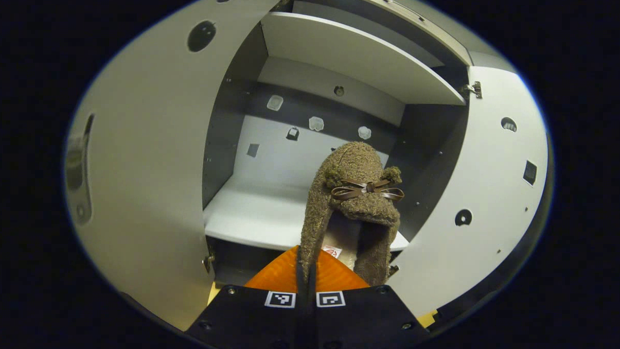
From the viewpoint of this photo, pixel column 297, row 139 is 33.0 centimetres away.
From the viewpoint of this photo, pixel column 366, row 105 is 32.5 centimetres away.
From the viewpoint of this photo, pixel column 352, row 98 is 31.3 centimetres away.
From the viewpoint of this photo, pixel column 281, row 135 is 32.0 centimetres away.
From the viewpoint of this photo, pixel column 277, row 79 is 26.8 centimetres away.
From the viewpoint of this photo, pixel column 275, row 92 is 27.9 centimetres away.
